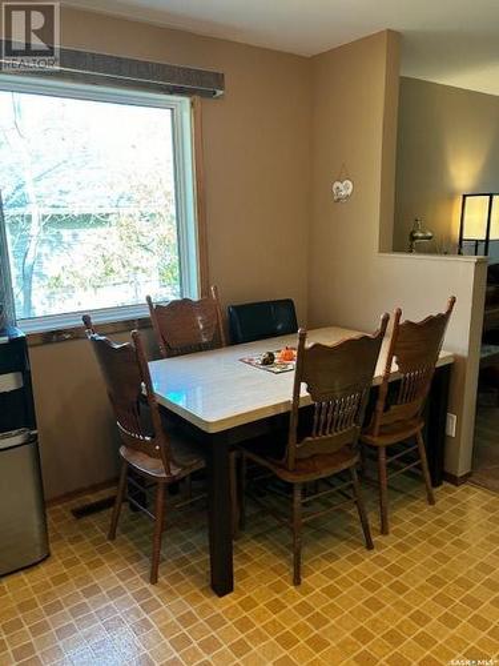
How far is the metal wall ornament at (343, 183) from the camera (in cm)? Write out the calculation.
Opposite edges: (342, 164), (345, 201)
True size ≈ 23.4 cm
Apparent size = sqrt((345 - 342)^2 + (201 - 164)^2) = 37 px
Focal length ≈ 520 px
Distance from the camera = focal length * true size / apparent size = 520 * 23.4 / 37 = 328.9 cm
